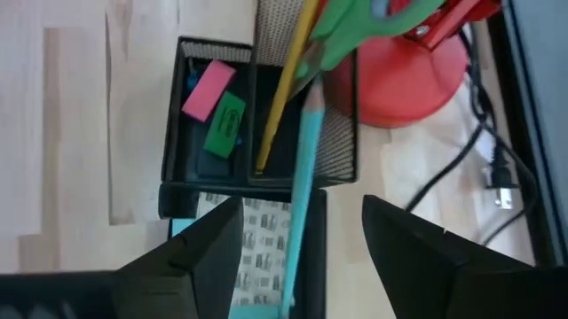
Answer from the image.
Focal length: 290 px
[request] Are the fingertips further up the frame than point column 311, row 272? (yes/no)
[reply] Yes.
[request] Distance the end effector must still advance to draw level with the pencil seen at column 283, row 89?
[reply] About 85 millimetres.
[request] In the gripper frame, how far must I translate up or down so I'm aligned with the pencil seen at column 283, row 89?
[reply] Up by 33 millimetres.
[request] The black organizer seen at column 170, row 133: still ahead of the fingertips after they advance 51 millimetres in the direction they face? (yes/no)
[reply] Yes.
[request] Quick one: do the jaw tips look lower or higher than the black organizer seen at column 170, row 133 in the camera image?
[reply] The jaw tips are lower in the camera image.
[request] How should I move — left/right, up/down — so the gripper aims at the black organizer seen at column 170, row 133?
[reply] Left by 89 millimetres, up by 1 millimetre.
